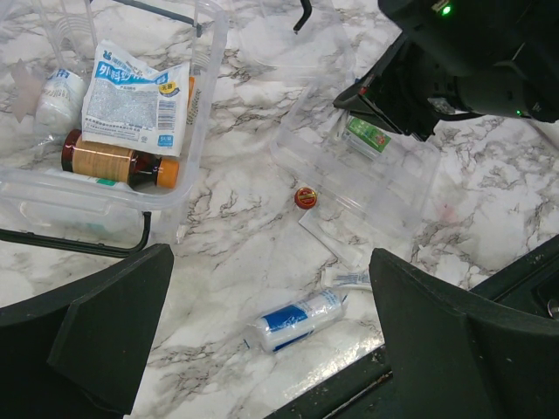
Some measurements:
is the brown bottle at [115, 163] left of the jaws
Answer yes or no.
yes

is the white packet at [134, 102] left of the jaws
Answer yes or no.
yes

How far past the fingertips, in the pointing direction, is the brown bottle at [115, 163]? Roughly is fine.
~15 centimeters

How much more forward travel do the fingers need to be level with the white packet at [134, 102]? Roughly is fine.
~21 centimeters

